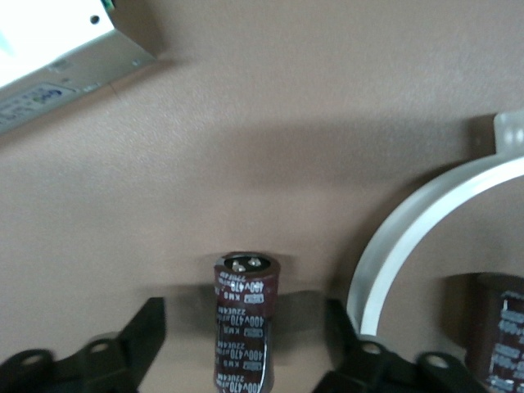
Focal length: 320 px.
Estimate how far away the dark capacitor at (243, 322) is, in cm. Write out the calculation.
Actual size ≈ 2.4 cm
Edge pixels: (216, 322), (272, 322)
Apparent size = 272 − 216 = 56 px
Distance = focal length × actual size / apparent size = 320 × 2.4 / 56 = 13.7 cm
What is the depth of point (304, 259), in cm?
15.8
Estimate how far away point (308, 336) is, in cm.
16.6
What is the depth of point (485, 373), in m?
0.144
